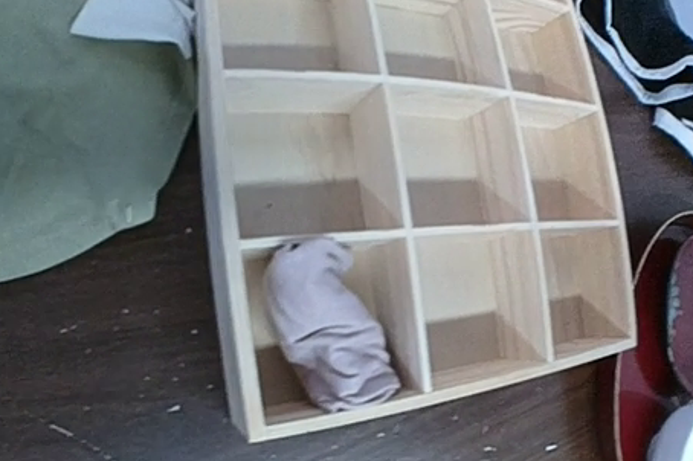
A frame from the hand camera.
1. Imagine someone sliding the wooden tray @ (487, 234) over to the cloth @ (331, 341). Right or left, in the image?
left
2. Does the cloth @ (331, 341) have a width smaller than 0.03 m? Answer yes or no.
no
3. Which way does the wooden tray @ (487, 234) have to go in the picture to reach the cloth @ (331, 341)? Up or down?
down
